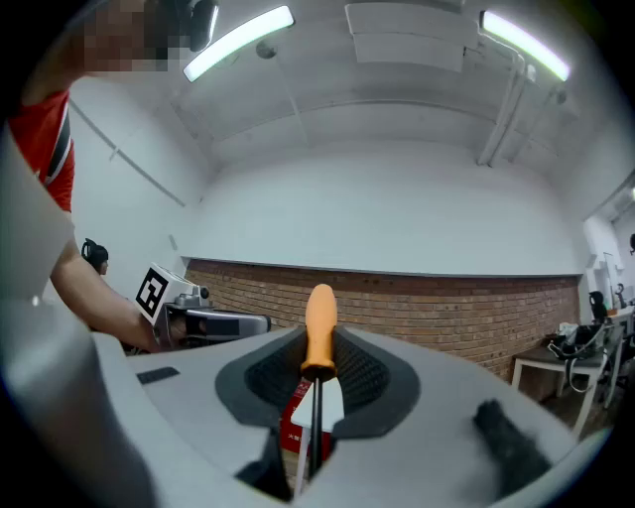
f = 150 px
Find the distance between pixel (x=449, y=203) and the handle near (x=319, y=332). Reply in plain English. approx 1.59 m
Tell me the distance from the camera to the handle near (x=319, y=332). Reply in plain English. I'd estimate 0.11 m.
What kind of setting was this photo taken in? An indoor workspace or lab
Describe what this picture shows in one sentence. A fisheye view of a room where black gripper jaws are around a tool with an orange handle, while a person in a red top stands on the left holding a device with a black-and-white square marker.
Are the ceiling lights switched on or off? Switched on
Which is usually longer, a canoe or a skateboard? A canoe
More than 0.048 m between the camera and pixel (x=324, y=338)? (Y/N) Y
